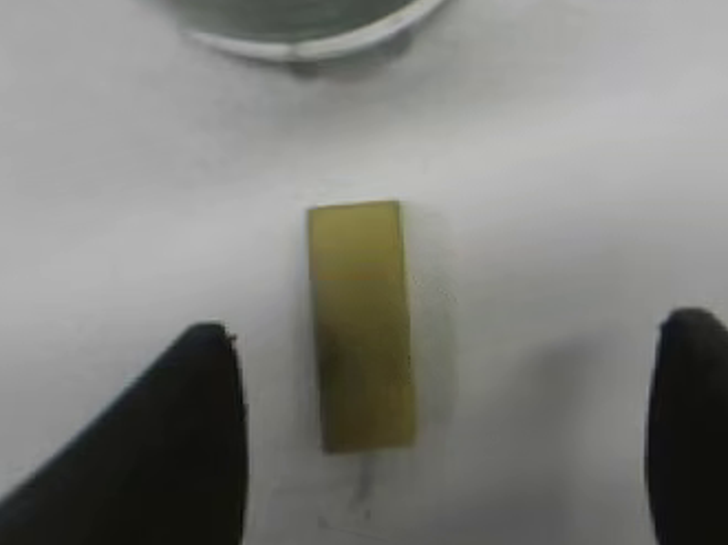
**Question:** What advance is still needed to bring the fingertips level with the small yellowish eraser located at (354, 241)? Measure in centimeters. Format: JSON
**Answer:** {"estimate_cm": 1.8}

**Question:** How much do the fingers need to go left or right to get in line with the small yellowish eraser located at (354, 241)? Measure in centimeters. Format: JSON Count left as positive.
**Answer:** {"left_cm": 1.2}

